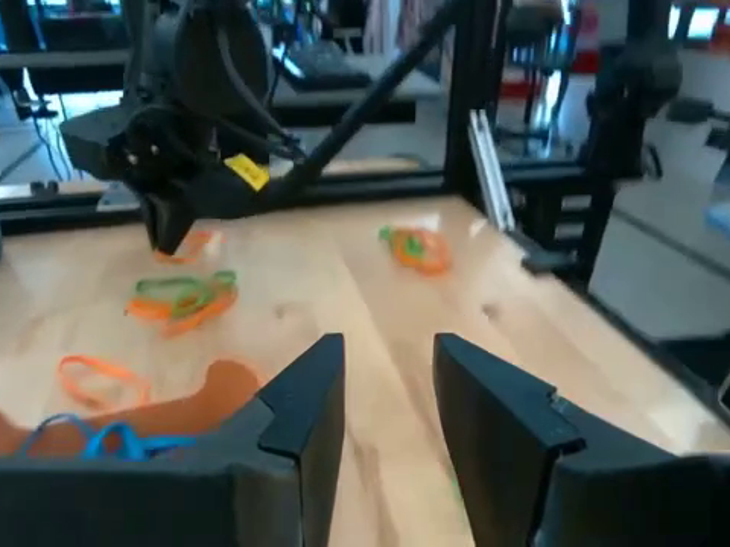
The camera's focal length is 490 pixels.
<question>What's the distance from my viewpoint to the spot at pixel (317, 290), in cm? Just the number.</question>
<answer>44.1</answer>
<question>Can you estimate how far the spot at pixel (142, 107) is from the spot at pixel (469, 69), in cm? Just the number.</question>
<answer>38.3</answer>
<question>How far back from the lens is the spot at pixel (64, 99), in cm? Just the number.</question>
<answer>86.3</answer>
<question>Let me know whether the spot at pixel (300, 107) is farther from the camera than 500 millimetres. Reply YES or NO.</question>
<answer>YES</answer>
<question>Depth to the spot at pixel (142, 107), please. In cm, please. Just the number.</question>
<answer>34.1</answer>
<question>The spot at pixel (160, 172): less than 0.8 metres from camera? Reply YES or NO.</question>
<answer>YES</answer>
